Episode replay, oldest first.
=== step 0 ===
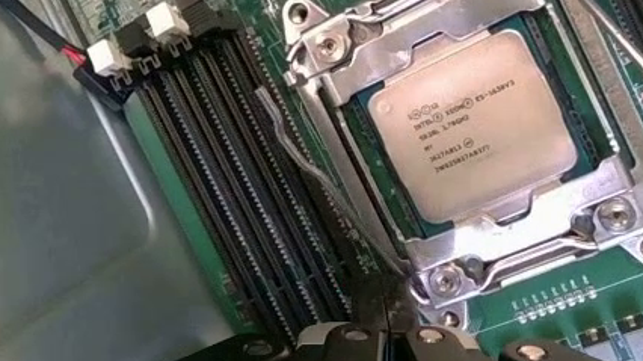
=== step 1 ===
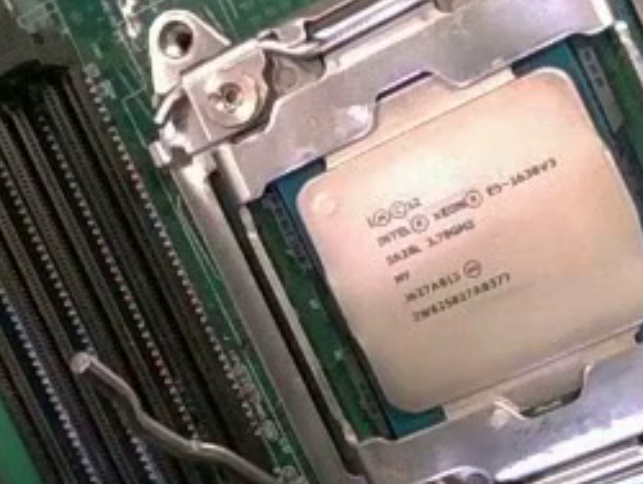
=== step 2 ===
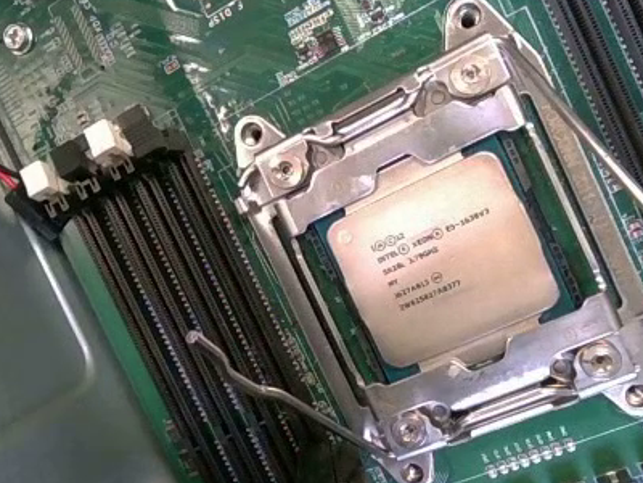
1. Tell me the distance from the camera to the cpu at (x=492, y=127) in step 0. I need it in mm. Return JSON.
{"estimate_mm": 147}
